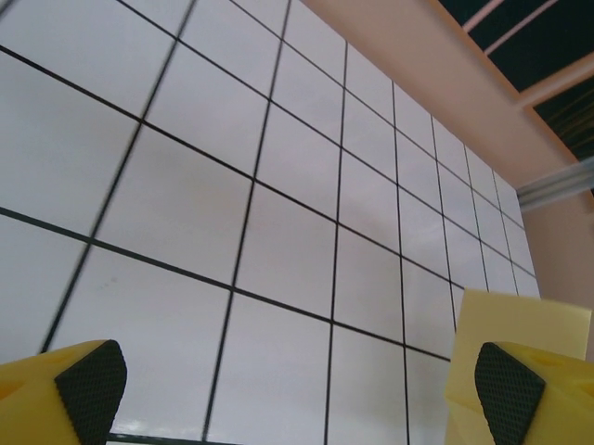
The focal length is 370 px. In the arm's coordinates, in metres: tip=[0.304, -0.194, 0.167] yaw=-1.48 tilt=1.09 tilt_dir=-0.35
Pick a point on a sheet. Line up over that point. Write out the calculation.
Sheet: pixel (520, 320)
Going straight down, the gripper lands at: (117, 384)
Error right in the image ~ 0.246 m
Error up in the image ~ 0.049 m
Image right, in the arm's axes = (cos(yaw), sin(yaw)) = (cos(-1.48), sin(-1.48)) = (0.091, -0.996)
Image up, in the arm's axes = (-sin(yaw), cos(yaw)) = (0.996, 0.091)
Move = error right * image right + error up * image up = 0.246 * (0.091, -0.996) + 0.049 * (0.996, 0.091) = (0.071, -0.241) m
Goal = tip + move = (0.304, -0.194) + (0.071, -0.241) = (0.375, -0.435) m
Length of the move = sqrt(0.071**2 + (-0.241)**2) = 0.251 m
Already lined up (within 0.02 m)? 0.251 >= 0.02, so no
